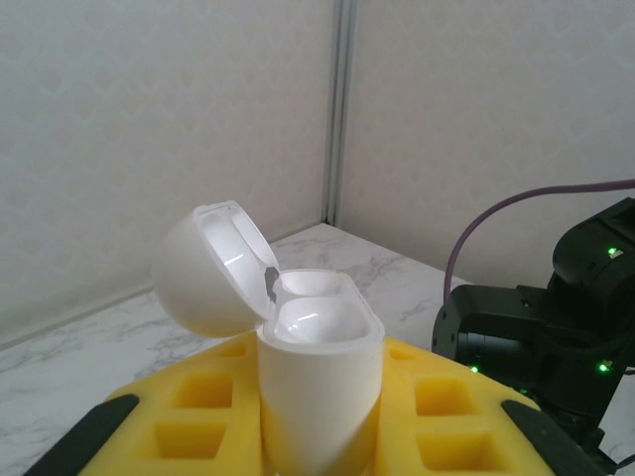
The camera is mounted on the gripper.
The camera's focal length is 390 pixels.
The spot at pixel (607,124) is it farther from camera than the spot at pixel (608,421)?

Yes.

Report the depth value at the spot at pixel (478,169). (Unit: centimeters) Just the number.

74.0

Of the spot at pixel (358,50) and the spot at pixel (137,317), which sits deeper in the scene?

spot at pixel (358,50)

Quick sanity check: the spot at pixel (433,182) more than 60 cm out from the camera?

Yes.

I'd like the distance from the camera to the spot at pixel (344,95). (Unit: centimeters) Just the number.

88.0

